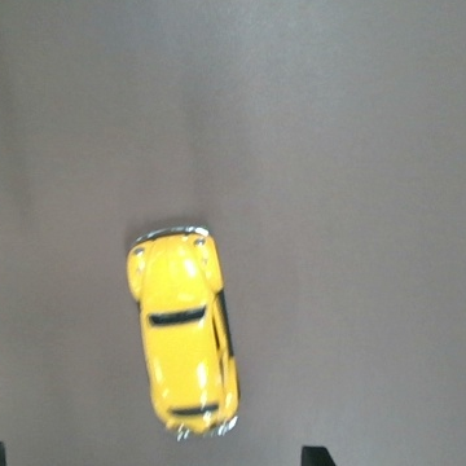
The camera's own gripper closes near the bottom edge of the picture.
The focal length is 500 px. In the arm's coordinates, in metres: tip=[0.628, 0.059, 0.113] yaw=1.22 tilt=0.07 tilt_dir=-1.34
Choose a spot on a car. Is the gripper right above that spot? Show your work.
Car: pixel (184, 330)
Spot straight below the gripper: (177, 370)
Error right in the picture ≈ 0.004 m
Error up in the picture ≈ 0.021 m
Picture right, in the arm's axes = (cos(yaw), sin(yaw)) = (cos(1.22), sin(1.22)) = (0.344, 0.939)
Picture up, in the arm's axes = (-sin(yaw), cos(yaw)) = (-0.939, 0.344)
Move = error right × picture right + error up × picture up = 0.004 × (0.344, 0.939) + 0.021 × (-0.939, 0.344) = (-0.018, 0.011) m
New position = tip + move = (0.628, 0.059) + (-0.018, 0.011) = (0.610, 0.070) m
Distance to move = √((-0.018)² + 0.011²) = 0.021 m
Lined up (within 0.02 m)? 0.021 ≥ 0.02, so no
